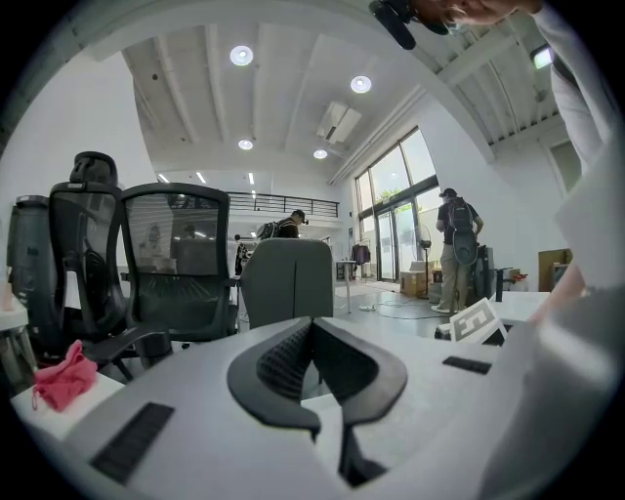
**Question:** which one is more distant the spot at pixel [342, 258] or the spot at pixel [394, 276]
**Answer:** spot at pixel [342, 258]

**Question:** Give me the range from the camera to the spot at pixel [362, 142]. Use meters. Number only.
**Answer:** 4.27

**Question:** Judge whether the spot at pixel [352, 303] lies more than 4.1 m away from the camera. Reply YES or NO.
**Answer:** NO

**Question:** Estimate, in the real 3D scene, the distance from the spot at pixel [342, 258] to the spot at pixel [362, 142]. Use meters. Number only.
**Answer:** 4.60

**Question:** Estimate depth: the spot at pixel [396, 259]. Use meters. Number only.
**Answer:** 4.19

**Question:** closer one? the spot at pixel [433, 267] / the spot at pixel [330, 191]
**Answer:** spot at pixel [433, 267]

**Question:** How far from the spot at pixel [330, 191] is the spot at pixel [433, 267]? Use meters. Number only.
**Answer:** 5.24

